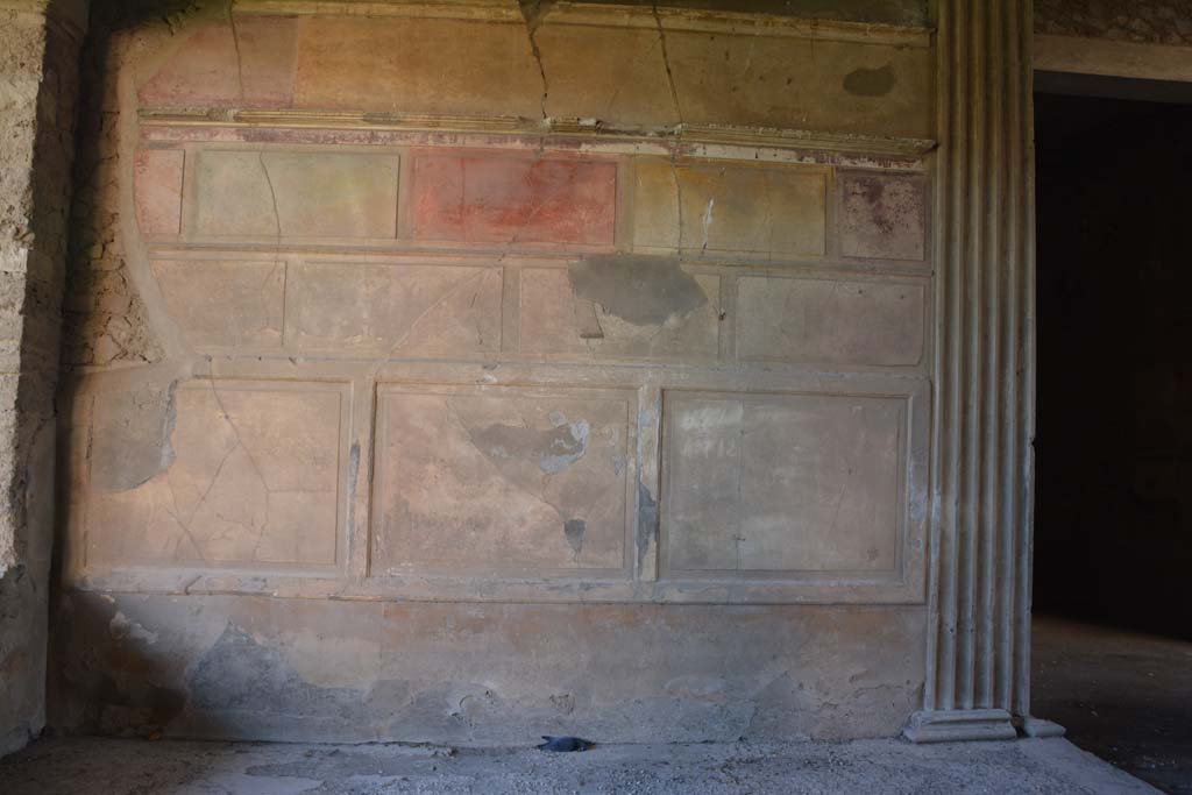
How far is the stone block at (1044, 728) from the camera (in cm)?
455.5
